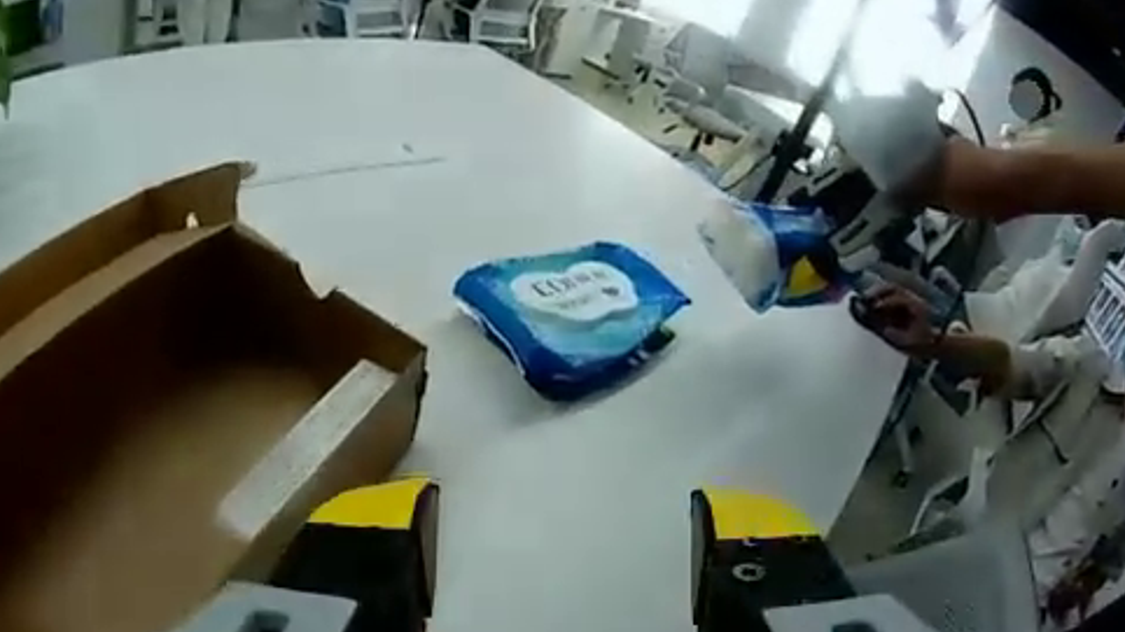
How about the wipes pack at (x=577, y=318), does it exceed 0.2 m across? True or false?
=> false
